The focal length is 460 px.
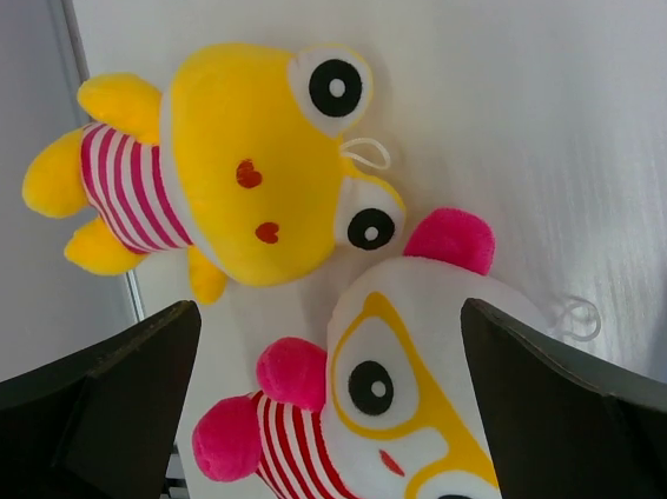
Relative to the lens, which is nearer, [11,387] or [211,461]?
[11,387]

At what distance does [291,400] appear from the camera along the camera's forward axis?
216 millimetres

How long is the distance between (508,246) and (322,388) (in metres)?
0.12

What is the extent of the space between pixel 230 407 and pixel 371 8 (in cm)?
22.4

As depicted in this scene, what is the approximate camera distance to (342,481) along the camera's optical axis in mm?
206

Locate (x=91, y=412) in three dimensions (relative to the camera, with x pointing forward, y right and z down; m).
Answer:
(0.083, -0.045, 0.030)

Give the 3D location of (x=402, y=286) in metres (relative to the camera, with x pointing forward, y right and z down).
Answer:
(0.196, 0.029, 0.016)

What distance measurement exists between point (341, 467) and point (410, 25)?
216mm

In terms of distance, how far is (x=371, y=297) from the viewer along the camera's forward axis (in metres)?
0.20

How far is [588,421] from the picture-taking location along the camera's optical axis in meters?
0.08

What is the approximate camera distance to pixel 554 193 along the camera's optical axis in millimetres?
221

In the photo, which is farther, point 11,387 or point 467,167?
point 467,167

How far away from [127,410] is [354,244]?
14.7cm

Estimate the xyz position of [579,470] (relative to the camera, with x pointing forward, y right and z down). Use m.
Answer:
(0.079, 0.042, 0.038)

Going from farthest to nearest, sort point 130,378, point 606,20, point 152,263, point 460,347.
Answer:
point 152,263 → point 606,20 → point 460,347 → point 130,378

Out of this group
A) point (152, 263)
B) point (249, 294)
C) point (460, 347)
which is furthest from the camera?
point (152, 263)

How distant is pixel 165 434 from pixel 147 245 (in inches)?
6.54

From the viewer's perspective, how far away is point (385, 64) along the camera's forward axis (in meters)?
0.24

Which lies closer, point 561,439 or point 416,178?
point 561,439

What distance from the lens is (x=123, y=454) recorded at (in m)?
0.10

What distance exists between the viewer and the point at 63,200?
24.5 cm

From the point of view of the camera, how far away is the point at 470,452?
0.17 meters

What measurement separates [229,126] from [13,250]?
247 millimetres
